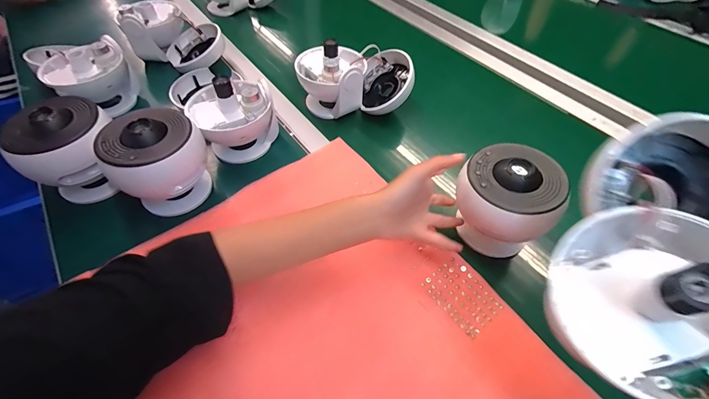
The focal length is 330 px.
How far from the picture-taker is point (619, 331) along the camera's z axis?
0.203 m

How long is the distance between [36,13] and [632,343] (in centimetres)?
130.9

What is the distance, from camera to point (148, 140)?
37.6 centimetres

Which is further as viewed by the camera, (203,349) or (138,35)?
(138,35)

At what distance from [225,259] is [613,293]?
32.1 cm

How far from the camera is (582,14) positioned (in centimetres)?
125.3

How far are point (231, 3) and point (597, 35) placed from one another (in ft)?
4.277

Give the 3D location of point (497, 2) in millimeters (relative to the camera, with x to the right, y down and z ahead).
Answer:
(433, -593, 990)

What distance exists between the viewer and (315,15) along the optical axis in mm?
1253

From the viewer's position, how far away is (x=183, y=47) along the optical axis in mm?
662

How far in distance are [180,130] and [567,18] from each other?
1.545 m

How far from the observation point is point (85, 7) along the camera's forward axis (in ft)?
2.824

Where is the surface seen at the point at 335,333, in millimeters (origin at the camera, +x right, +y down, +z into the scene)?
(-20, 143, 349)

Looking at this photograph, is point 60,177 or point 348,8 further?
point 348,8

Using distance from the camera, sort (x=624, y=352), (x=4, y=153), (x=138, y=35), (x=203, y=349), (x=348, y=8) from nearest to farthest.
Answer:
(x=624, y=352), (x=203, y=349), (x=4, y=153), (x=138, y=35), (x=348, y=8)

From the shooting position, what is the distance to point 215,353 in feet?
1.056

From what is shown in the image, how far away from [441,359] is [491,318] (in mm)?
73

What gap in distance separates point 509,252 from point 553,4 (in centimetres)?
150.7

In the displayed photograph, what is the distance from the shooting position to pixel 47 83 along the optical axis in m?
0.503

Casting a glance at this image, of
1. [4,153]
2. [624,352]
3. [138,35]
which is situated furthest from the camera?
[138,35]

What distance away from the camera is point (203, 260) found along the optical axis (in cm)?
33.3

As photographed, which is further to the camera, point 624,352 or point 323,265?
point 323,265

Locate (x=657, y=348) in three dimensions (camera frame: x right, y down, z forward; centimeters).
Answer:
(18.0, 8.9, 19.6)
